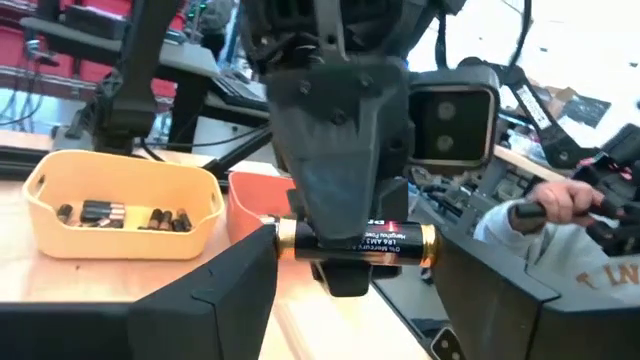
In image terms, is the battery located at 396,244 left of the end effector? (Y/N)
N

